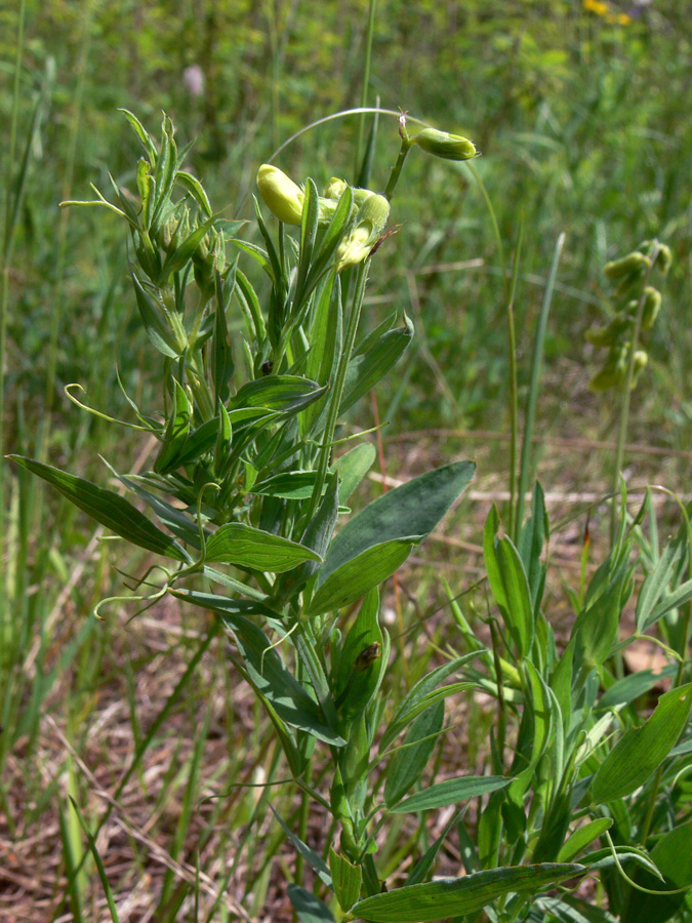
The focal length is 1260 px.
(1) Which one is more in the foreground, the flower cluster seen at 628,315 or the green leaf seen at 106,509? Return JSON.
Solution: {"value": "green leaf"}
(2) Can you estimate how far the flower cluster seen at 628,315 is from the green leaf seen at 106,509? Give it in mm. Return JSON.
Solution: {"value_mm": 232}
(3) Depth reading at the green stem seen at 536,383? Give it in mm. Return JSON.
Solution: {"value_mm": 391}
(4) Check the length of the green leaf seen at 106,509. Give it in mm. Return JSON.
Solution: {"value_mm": 48}
